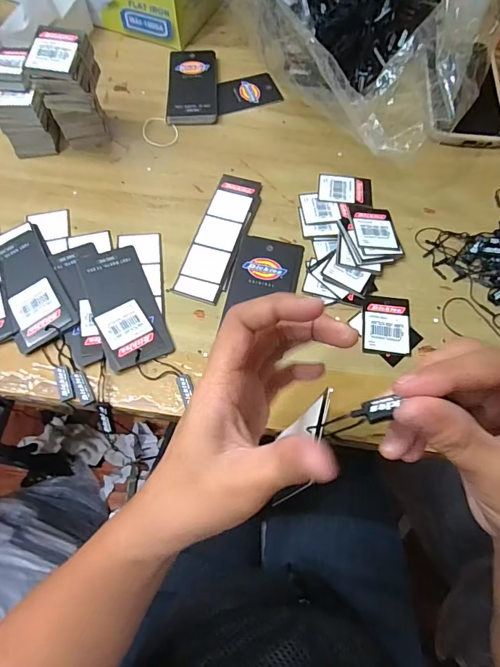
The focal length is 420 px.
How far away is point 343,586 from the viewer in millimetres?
429

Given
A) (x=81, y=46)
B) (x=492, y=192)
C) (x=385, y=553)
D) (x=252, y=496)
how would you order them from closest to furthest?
(x=252, y=496), (x=81, y=46), (x=492, y=192), (x=385, y=553)

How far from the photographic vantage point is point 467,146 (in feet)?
1.378

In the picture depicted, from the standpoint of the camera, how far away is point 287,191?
396 millimetres

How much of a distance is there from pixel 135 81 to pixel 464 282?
40.3 cm

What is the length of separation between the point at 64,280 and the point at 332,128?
0.306 meters

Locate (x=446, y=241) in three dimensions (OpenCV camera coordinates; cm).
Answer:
(17.4, -8.2, 36.9)

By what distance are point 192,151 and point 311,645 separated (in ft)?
1.441

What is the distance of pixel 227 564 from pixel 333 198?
0.400 metres

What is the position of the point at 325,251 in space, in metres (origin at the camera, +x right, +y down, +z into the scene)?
(0.066, -0.071, 0.364)

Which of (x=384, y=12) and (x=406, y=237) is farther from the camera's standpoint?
(x=384, y=12)

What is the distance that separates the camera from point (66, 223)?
37.6cm

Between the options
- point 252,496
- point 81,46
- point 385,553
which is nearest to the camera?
point 252,496

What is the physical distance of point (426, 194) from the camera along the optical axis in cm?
39.6

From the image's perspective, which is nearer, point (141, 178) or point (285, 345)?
point (285, 345)

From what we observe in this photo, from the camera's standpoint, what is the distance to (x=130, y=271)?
13.86 inches

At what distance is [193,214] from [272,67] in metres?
0.218

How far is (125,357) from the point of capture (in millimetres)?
314

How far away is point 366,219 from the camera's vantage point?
1.216 feet

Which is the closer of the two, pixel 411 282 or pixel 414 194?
pixel 411 282

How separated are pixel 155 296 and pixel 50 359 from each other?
0.093m

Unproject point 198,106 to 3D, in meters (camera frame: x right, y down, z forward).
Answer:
(-0.053, -0.235, 0.432)

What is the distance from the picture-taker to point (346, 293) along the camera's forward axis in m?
0.343
